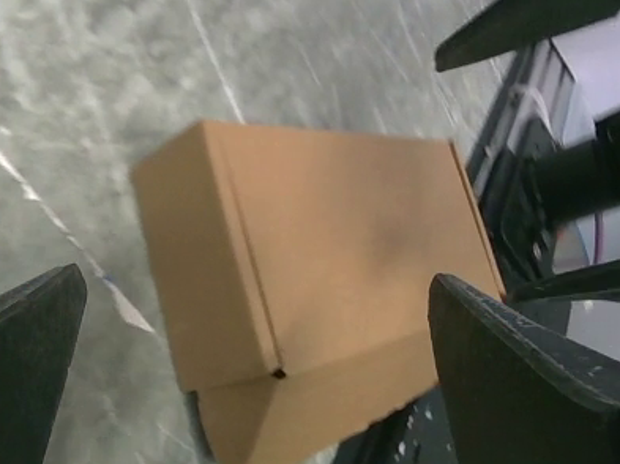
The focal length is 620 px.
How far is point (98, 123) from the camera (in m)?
0.247
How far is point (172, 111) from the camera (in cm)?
27.8
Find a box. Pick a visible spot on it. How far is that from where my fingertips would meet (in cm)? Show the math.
Where the fingertips would meet: at (252, 285), depth ≈ 14.9 cm
Box: at (298, 243), depth ≈ 22.5 cm
Forward = object depth − fingertip depth = 22.5 − 14.9 = 7.6 cm
Right of the fingertips ≈ 1.4 cm
Down from the fingertips ≈ -0.6 cm
Distance = √(forward² + right² + down²) = √(7.6² + 1.4² + (-0.6)²) = 7.8 cm
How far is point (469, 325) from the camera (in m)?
0.118
